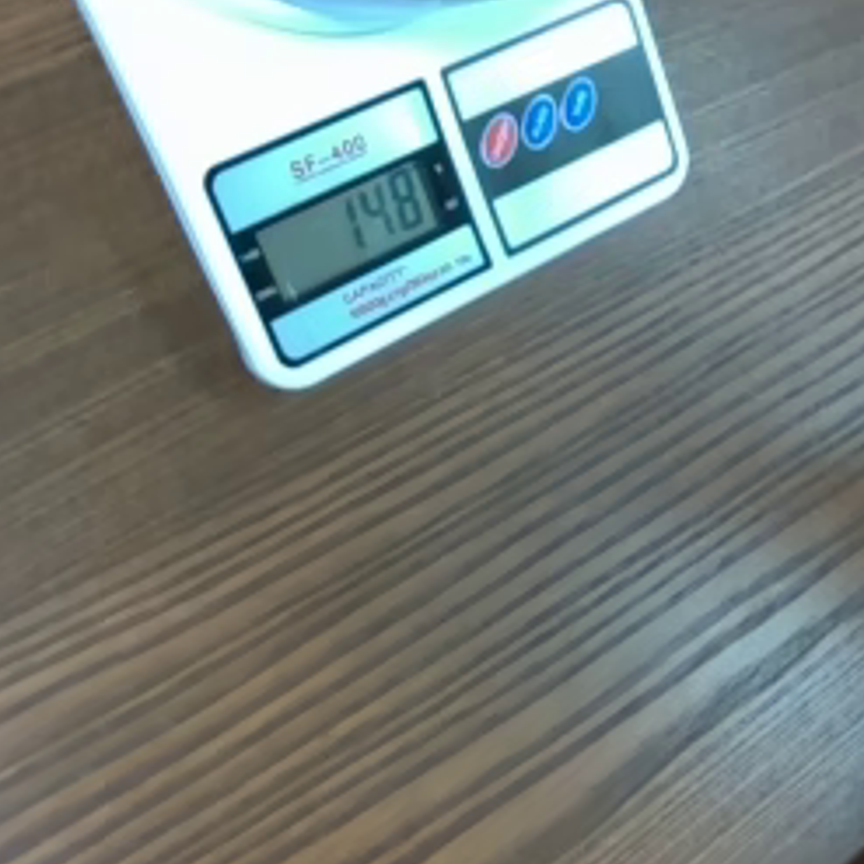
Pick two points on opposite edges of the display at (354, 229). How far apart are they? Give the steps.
Actual size ≈ 4.7 cm
Edges: (273, 268), (428, 194)
Size in the image = sqrt((428 - 273)^2 + (268 - 194)^2) = 172 px
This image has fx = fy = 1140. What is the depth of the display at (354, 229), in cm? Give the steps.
Distance from the camera = focal length * actual size / size in the image = 1140 * 4.7 / 172 = 31.2 cm
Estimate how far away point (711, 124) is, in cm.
37.2
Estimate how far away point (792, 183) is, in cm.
38.6
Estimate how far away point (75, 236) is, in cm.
28.7
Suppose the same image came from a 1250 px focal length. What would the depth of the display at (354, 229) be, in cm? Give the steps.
Distance from the camera = focal length * actual size / size in the image = 1250 * 4.7 / 172 = 34.2 cm
